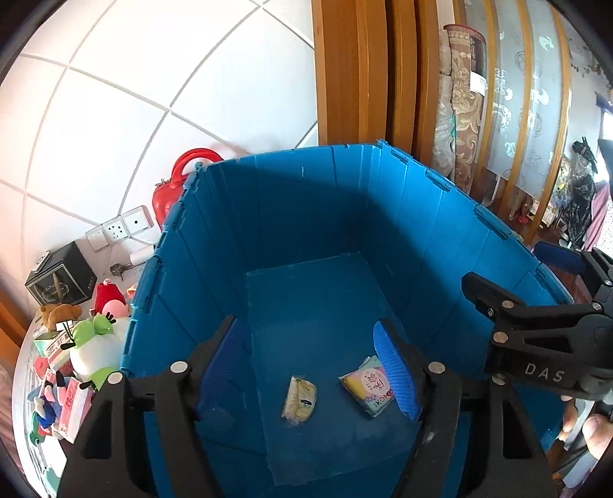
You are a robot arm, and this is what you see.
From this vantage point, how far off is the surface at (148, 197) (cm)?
59.4 centimeters
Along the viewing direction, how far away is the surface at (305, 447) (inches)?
8.0 inches
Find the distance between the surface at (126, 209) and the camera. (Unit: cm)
57.7 centimeters
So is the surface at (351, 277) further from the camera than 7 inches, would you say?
Yes
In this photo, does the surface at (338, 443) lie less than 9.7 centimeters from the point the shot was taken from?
No
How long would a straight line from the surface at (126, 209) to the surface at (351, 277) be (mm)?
698 millimeters
